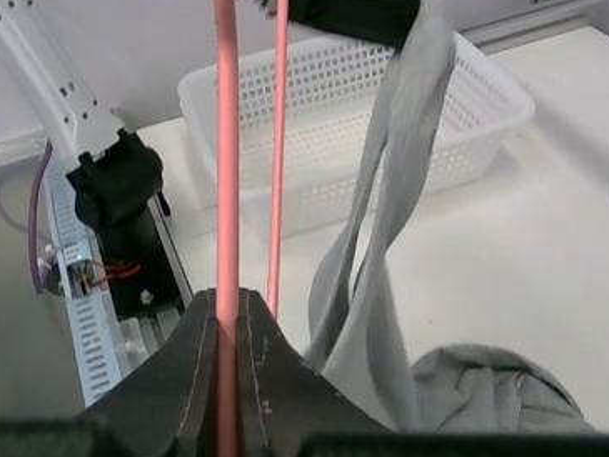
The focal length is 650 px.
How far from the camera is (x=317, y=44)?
0.839 meters

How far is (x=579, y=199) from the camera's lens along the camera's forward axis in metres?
0.753

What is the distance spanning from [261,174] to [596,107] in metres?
0.441

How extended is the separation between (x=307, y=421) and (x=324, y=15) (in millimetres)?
317

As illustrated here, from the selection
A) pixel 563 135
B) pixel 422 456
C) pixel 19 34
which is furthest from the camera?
pixel 563 135

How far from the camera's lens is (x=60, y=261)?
72.6 centimetres

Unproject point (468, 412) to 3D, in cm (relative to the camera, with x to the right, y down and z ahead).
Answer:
(12.3, 14.0, 51.0)

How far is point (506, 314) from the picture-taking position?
2.108 ft

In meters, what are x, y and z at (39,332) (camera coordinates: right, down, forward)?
(-0.278, 0.109, 0.655)

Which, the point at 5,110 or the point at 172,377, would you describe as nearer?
the point at 172,377

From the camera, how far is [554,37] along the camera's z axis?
1.010m

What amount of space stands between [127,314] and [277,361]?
585 millimetres

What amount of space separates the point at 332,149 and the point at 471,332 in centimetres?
31.3

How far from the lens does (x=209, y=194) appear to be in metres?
0.798

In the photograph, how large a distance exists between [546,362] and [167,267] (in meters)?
0.381

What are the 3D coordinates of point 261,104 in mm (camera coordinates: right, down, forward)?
(-58, -163, 852)

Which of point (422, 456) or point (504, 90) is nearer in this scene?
point (422, 456)

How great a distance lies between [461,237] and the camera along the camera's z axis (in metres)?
0.720

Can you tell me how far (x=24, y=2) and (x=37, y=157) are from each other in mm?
369

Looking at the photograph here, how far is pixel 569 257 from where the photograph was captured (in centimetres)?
69.0

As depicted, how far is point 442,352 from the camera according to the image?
54.7 cm

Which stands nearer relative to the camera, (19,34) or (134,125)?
(19,34)

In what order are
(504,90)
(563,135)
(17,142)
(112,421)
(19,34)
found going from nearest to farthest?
1. (112,421)
2. (19,34)
3. (504,90)
4. (563,135)
5. (17,142)
